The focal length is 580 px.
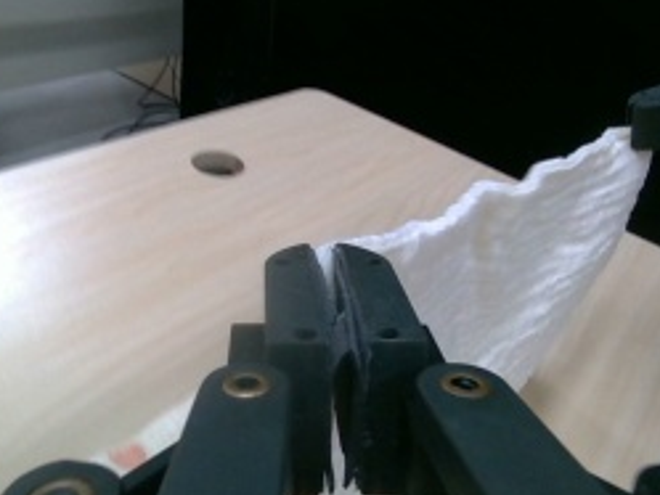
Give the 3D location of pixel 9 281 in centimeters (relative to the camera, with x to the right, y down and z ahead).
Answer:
(-20.4, 2.2, 34.5)

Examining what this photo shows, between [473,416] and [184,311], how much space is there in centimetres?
31.5

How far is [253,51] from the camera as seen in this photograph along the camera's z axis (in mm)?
1495

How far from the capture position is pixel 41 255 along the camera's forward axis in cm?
37.1

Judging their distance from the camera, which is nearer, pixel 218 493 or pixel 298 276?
pixel 218 493

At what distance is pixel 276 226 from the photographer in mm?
462

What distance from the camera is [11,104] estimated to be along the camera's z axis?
6.186 ft

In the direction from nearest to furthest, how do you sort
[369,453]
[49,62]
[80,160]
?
1. [369,453]
2. [80,160]
3. [49,62]

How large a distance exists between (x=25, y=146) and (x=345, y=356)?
1.90 metres

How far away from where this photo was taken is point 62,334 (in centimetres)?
32.1

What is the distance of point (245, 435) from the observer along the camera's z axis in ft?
0.20

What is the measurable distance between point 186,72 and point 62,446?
1.49 metres

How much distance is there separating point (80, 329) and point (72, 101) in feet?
6.33

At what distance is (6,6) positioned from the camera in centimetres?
138.0

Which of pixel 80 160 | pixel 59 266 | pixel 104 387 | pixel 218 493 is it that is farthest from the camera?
pixel 80 160

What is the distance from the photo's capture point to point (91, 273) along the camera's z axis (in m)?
0.37

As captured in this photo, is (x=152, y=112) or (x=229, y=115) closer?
(x=229, y=115)

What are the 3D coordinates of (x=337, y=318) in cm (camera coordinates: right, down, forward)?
(0.1, 1.2, 9.9)

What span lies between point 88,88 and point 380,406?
230.2cm

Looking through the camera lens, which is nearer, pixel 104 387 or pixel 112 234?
pixel 104 387

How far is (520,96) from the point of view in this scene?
113.6 cm

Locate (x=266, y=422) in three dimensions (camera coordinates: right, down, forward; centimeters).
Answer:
(-0.7, 2.0, 6.4)

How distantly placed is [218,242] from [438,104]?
3.075ft
